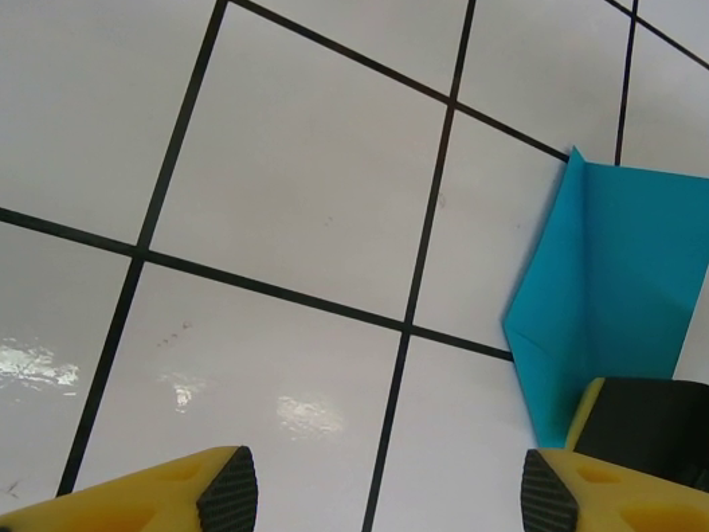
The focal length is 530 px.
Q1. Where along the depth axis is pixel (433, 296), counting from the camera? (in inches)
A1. 8.4

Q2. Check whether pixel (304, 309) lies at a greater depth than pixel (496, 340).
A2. no

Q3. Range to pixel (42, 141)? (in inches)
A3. 6.6

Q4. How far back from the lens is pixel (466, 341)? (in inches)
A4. 8.6

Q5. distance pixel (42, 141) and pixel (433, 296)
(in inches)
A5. 5.7

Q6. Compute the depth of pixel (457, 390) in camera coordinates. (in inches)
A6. 8.4

